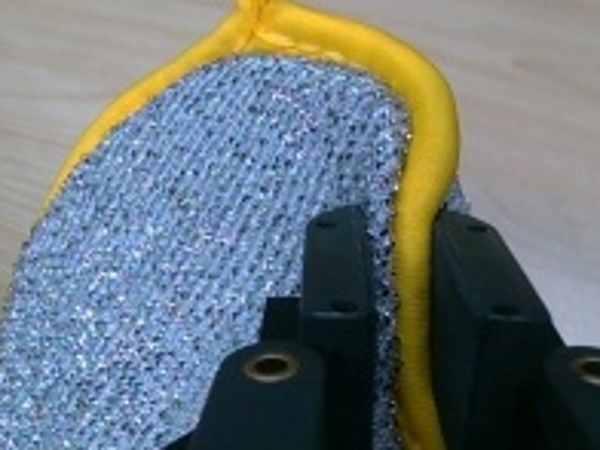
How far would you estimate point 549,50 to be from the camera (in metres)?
0.265

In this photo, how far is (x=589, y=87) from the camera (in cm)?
25.4

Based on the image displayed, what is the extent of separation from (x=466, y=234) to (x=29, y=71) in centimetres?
25.9

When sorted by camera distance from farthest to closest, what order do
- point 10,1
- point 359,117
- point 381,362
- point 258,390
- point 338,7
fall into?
point 10,1, point 338,7, point 359,117, point 381,362, point 258,390

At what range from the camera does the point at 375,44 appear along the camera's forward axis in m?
0.134

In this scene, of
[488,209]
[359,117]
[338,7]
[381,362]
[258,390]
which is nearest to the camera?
[258,390]

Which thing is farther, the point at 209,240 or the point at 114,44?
the point at 114,44

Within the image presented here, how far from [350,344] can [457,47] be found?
8.78 inches

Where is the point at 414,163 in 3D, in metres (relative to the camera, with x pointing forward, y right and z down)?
(0.111, 0.019, -0.010)

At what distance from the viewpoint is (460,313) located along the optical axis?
0.082 metres

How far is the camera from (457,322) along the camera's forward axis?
3.26 inches

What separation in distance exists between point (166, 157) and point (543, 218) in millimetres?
153

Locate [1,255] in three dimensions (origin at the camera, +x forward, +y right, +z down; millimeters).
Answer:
(259, -113, 12)

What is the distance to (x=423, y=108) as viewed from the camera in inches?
4.64

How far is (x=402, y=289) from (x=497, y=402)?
26 mm

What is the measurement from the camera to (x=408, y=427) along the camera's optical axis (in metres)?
0.093

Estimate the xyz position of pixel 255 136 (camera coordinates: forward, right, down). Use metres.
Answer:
(0.124, -0.008, -0.016)

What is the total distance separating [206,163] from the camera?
124 mm

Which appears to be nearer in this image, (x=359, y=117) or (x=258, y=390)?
(x=258, y=390)

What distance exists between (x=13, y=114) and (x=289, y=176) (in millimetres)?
213

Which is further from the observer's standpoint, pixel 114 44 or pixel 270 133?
pixel 114 44

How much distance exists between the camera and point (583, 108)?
0.821ft
